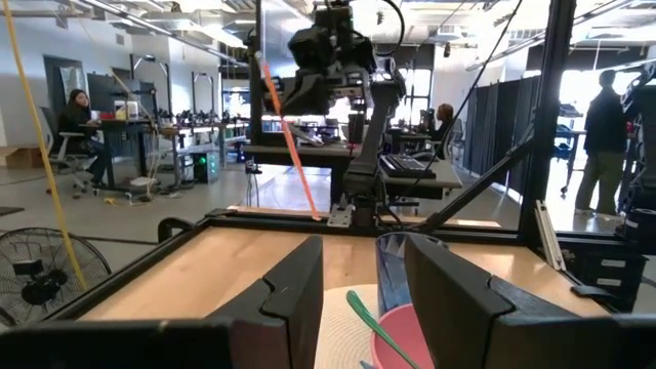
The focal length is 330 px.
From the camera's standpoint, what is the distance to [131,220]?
345.4 cm

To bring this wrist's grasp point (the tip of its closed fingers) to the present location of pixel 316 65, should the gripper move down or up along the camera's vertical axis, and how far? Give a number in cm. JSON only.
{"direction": "up", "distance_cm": 19.9}

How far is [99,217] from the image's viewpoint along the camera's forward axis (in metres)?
3.493

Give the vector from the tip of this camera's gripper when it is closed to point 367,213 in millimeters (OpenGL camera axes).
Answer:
(75, -40, -663)

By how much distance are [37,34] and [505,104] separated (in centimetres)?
592.5

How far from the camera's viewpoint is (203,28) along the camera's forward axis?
472.9cm

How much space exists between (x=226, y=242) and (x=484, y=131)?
4.001 metres

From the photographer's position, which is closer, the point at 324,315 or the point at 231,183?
the point at 324,315

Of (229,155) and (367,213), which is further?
(229,155)

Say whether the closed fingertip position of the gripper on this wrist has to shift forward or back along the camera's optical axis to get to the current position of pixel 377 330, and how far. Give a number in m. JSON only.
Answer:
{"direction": "forward", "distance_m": 0.189}

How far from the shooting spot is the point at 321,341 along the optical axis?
39.5 cm

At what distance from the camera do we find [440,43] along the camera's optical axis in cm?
468.0

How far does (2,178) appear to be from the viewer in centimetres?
449.4

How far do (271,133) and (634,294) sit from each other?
44.02 inches

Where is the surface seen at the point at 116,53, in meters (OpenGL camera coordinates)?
(-3.123, 1.955, -4.785)

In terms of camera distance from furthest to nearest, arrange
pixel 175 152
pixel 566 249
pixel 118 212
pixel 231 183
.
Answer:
pixel 231 183 → pixel 175 152 → pixel 118 212 → pixel 566 249

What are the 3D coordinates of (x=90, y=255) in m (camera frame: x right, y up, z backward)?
(-1.096, -0.309, -1.501)

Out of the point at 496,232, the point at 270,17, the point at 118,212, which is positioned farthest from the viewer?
the point at 118,212

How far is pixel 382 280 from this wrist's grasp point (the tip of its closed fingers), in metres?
0.301

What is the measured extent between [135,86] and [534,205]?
527.7cm

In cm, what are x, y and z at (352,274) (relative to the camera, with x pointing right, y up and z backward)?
(3.7, -14.9, -57.5)

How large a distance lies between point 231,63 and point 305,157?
15.316 feet

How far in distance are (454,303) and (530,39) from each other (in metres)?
4.677

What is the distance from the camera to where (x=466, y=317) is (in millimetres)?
68

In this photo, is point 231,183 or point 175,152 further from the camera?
point 231,183

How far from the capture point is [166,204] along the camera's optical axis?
4092 millimetres

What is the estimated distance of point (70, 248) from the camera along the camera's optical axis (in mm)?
1114
